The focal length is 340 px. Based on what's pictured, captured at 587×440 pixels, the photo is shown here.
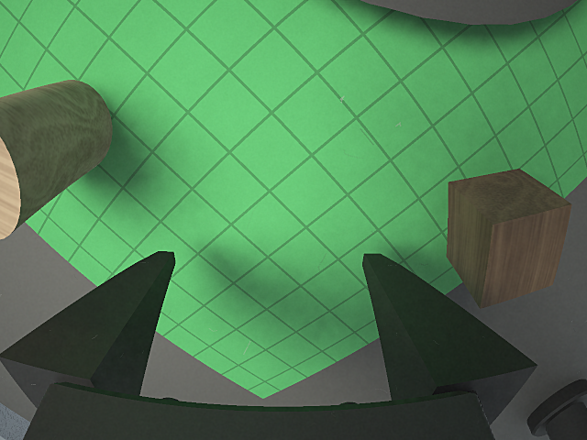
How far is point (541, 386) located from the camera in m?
0.248

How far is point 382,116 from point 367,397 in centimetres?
19.8

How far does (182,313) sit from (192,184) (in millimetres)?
80

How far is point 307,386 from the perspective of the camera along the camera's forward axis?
0.215 m

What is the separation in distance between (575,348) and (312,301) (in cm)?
27.0

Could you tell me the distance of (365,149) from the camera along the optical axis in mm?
139

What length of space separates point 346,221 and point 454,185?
0.053m

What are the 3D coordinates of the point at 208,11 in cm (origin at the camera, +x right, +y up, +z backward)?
(-3.2, 8.0, -11.0)

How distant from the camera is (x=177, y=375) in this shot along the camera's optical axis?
0.686 feet

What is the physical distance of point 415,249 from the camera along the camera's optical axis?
0.163 meters

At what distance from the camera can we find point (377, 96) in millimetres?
129

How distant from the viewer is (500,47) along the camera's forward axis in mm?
117

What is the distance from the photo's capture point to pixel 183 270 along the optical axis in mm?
166

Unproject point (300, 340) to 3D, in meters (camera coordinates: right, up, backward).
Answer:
(0.005, -0.071, -0.191)
